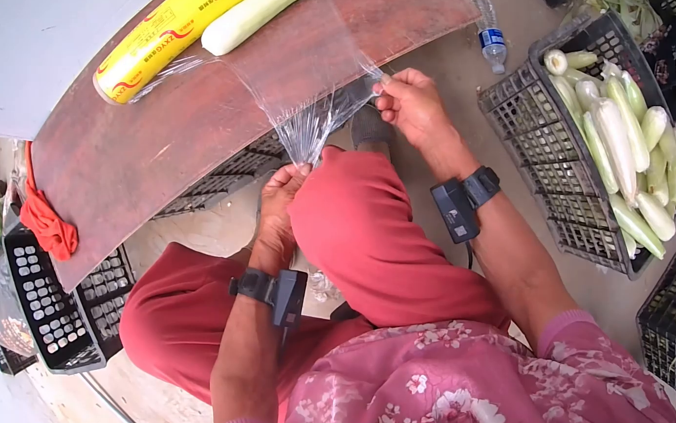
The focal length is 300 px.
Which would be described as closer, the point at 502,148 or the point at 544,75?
the point at 544,75

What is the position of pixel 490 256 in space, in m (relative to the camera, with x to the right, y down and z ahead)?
(0.176, 0.054, 0.316)

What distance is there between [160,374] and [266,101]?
0.381 m

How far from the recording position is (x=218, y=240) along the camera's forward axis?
2.397 feet

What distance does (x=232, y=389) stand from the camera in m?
0.267

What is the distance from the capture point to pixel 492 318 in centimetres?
32.1

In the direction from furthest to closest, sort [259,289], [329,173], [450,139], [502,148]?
[502,148] → [259,289] → [450,139] → [329,173]

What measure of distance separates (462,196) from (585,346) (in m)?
0.205

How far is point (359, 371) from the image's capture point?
0.264 metres

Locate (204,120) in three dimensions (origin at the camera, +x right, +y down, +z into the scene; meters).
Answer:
(-0.200, -0.132, 0.401)

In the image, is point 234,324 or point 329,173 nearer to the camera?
point 329,173

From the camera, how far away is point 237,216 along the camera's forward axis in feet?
2.352

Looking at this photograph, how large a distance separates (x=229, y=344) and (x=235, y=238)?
449 mm

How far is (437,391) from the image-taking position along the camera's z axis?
0.632 feet

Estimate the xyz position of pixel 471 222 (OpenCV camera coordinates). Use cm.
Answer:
(14.4, 1.3, 30.4)

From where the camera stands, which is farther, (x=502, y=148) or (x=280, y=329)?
(x=502, y=148)

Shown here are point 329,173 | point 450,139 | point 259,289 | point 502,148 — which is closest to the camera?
point 329,173

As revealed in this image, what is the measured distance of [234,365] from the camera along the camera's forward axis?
0.963ft

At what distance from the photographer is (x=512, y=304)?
11.57 inches

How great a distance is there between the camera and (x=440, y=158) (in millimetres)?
337

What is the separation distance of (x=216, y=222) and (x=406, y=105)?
1.870 feet

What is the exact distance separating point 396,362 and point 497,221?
18.8cm

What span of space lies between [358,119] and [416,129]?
0.309 m
